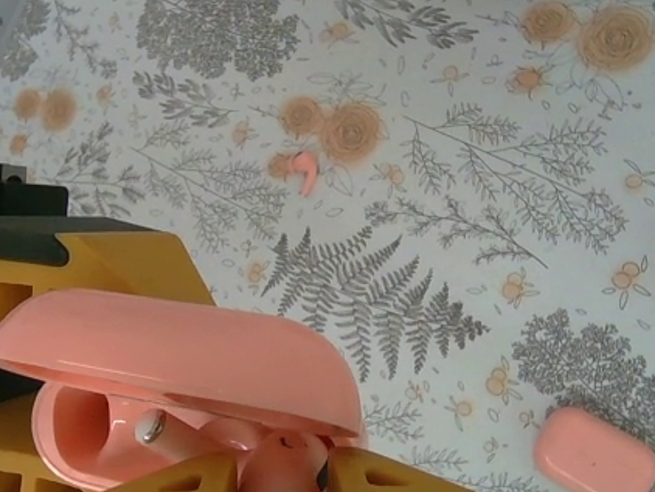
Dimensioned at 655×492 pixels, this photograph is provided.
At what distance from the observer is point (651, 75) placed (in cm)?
37.7

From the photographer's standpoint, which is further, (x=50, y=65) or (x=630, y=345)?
(x=50, y=65)

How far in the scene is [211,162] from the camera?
477 millimetres

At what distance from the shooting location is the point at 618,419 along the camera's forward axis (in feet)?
1.187

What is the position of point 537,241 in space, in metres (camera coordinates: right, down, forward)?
(0.129, -0.003, 0.388)

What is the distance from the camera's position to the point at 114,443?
0.109 m

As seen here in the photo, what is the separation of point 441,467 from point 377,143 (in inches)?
8.64

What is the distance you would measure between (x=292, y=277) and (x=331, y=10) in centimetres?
19.9

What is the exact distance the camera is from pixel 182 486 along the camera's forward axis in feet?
0.260

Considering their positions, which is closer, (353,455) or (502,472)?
(353,455)

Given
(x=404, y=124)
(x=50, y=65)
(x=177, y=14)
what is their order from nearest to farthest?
(x=404, y=124), (x=177, y=14), (x=50, y=65)

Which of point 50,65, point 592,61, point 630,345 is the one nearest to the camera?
point 630,345

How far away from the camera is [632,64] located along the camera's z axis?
38.1cm

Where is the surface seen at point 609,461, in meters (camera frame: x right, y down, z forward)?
(0.154, 0.118, 0.344)

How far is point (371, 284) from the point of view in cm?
42.1

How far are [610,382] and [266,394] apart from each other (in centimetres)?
33.8

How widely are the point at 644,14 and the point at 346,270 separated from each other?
0.787 feet

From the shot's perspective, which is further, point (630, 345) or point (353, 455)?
point (630, 345)

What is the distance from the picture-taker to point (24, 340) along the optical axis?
8.7cm

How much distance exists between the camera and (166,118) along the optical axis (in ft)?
1.631

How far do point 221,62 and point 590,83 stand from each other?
0.268 metres

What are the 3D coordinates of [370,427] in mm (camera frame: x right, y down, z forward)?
(28, 122, 411)

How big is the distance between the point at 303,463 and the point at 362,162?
14.06 inches
